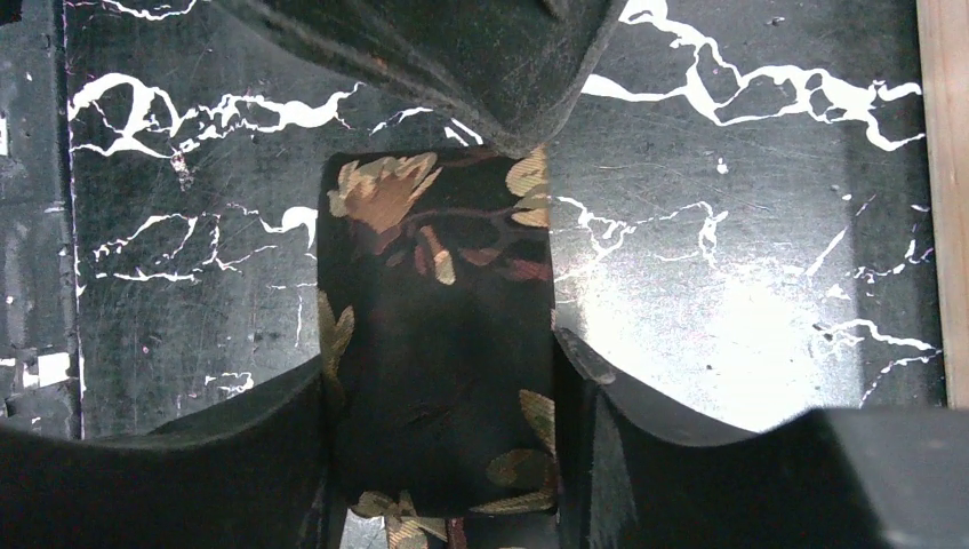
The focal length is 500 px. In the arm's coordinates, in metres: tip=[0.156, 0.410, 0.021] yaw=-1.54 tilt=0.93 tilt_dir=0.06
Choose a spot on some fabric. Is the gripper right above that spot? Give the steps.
Fabric: at (435, 256)
Where the gripper would land: (459, 338)
Gap right in the picture ≈ -0.001 m
Gap up in the picture ≈ 0.020 m
Picture right, in the arm's axes = (cos(yaw), sin(yaw)) = (cos(-1.54), sin(-1.54)) = (0.031, -1.000)
Picture up, in the arm's axes = (-sin(yaw), cos(yaw)) = (1.000, 0.031)
Move = gap right * picture right + gap up * picture up = -0.001 * (0.031, -1.000) + 0.020 * (1.000, 0.031) = (0.020, 0.002) m
New position = tip + move = (0.156, 0.410) + (0.020, 0.002) = (0.176, 0.412) m
Length of the move = sqrt(0.020^2 + 0.002^2) = 0.02010 m
Lined up (within 0.02 m)? 0.02010 >= 0.02, so no
